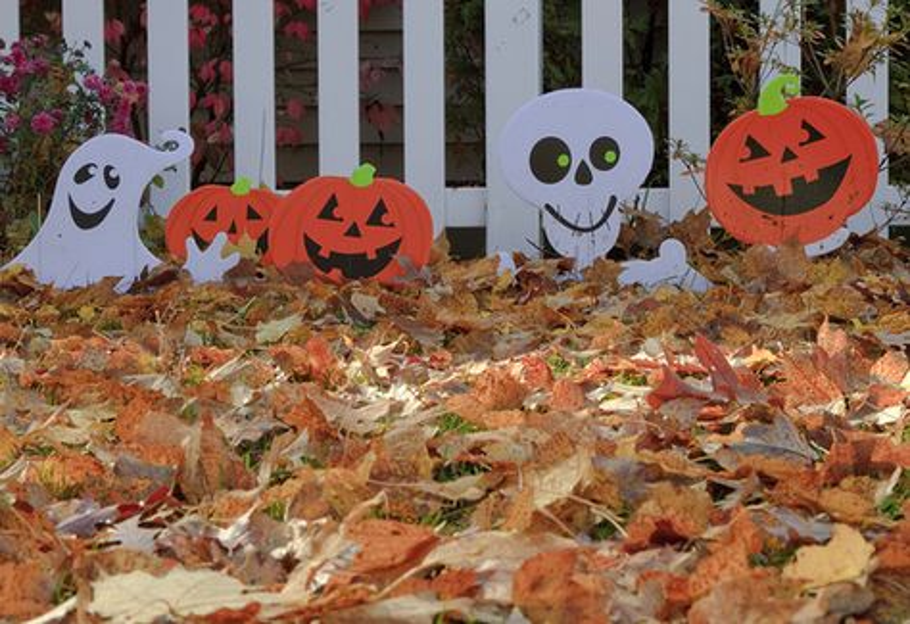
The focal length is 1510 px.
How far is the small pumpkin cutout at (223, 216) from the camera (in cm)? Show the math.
Opposite edges: (164, 225), (272, 214)
Physical span ≈ 26.9 cm
Apparent span = √((272 − 164)² + (225 − 214)²) = 109 px
Depth = focal length × physical span ÷ apparent span = 1510 × 26.9 ÷ 109 = 372.7 cm
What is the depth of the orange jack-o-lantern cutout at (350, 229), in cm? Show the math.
Opposite edges: (268, 226), (433, 226)
Physical span ≈ 37.7 cm
Apparent span = 433 − 268 = 165 px
Depth = focal length × physical span ÷ apparent span = 1510 × 37.7 ÷ 165 = 345.0 cm
